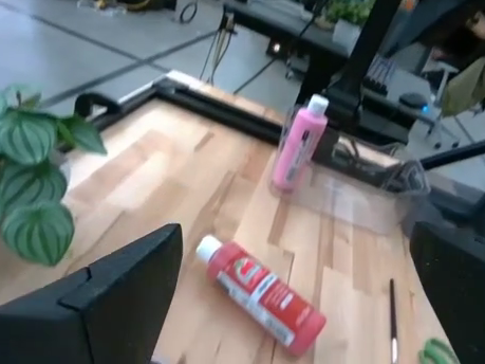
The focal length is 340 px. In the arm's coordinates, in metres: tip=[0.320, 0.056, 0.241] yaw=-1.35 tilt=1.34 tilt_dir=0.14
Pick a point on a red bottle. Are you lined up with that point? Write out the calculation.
Red bottle: pixel (263, 294)
Going straight down, the gripper lands: below the image
Error right in the image ≈ 0.053 m
Error up in the image ≈ 0.146 m
Image right, in the arm's axes = (cos(yaw), sin(yaw)) = (cos(-1.35), sin(-1.35)) = (0.219, -0.976)
Image up, in the arm's axes = (-sin(yaw), cos(yaw)) = (0.976, 0.219)
Move = error right · image right + error up · image up = 0.053 · (0.219, -0.976) + 0.146 · (0.976, 0.219) = (0.154, -0.020) m
Target = tip + move = (0.320, 0.056) + (0.154, -0.020) = (0.474, 0.036) m
Distance to move = √(0.154² + (-0.020)²) = 0.155 m
Lined up (within 0.02 m)? 0.155 ≥ 0.02, so no
